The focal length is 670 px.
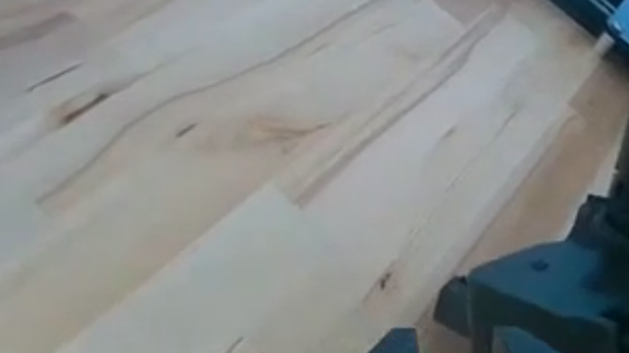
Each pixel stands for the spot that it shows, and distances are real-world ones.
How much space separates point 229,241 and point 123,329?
60 mm

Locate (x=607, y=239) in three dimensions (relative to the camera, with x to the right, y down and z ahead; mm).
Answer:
(109, 23, 237)

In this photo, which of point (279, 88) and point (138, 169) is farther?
point (279, 88)

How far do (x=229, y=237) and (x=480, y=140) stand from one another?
175 mm

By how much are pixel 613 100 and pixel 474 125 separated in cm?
14.3

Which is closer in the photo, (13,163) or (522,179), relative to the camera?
(13,163)

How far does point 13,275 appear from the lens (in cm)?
26.6

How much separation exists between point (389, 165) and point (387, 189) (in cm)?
1.8

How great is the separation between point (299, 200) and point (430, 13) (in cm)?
20.2

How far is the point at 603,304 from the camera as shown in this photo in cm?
20.8

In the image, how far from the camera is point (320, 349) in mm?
283

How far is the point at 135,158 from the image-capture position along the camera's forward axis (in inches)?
12.43

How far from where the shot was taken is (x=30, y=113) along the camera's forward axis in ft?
1.03

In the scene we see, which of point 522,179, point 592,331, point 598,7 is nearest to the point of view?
point 592,331

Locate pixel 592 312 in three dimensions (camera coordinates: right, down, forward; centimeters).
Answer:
(9.0, 4.4, 20.4)

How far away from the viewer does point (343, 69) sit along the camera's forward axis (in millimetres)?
399

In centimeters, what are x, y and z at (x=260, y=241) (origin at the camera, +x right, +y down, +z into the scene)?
(-2.3, 3.0, 30.8)

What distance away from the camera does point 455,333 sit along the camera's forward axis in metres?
0.31

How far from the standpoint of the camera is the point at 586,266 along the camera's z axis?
23.2 cm

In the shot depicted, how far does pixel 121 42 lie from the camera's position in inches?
14.03

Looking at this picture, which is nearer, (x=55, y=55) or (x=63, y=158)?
(x=63, y=158)

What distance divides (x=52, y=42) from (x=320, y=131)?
0.13 meters

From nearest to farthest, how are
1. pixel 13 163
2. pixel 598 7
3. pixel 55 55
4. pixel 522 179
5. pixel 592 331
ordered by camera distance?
pixel 592 331, pixel 13 163, pixel 55 55, pixel 522 179, pixel 598 7
